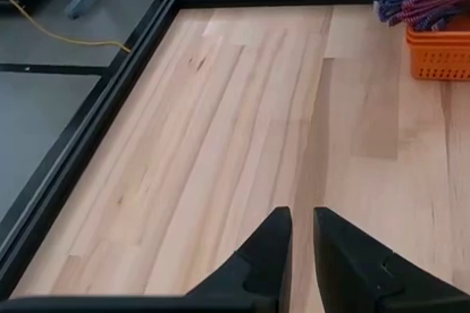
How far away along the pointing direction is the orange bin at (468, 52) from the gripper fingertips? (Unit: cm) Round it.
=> ~28 centimetres
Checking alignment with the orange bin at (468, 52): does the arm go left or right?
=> right
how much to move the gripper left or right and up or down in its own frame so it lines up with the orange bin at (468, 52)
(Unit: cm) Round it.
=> 19 centimetres right and 3 centimetres up
